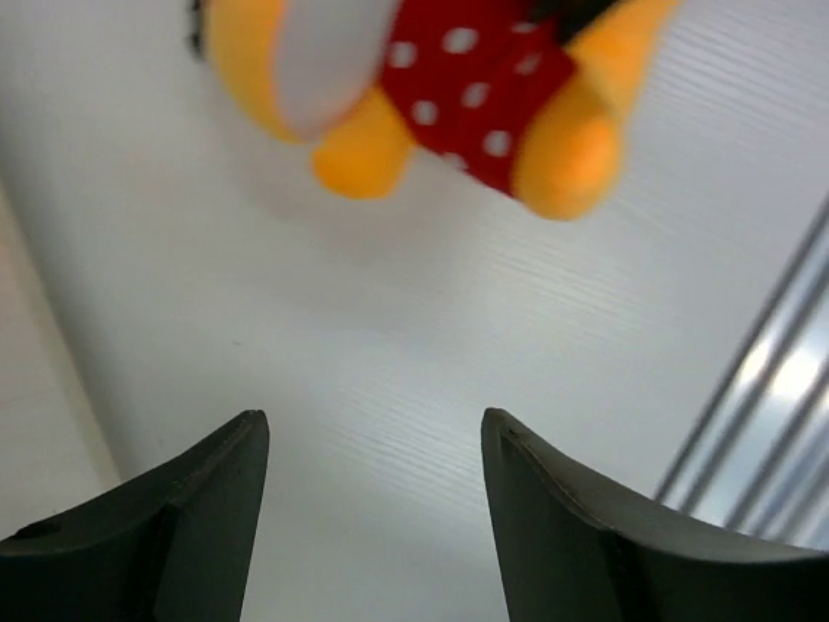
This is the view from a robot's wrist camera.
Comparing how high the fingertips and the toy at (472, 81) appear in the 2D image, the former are lower.
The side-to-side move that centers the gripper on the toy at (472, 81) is 3.1 centimetres right.
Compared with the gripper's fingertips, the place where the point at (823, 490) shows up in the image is lower.
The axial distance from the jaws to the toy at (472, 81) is 10.1 centimetres.
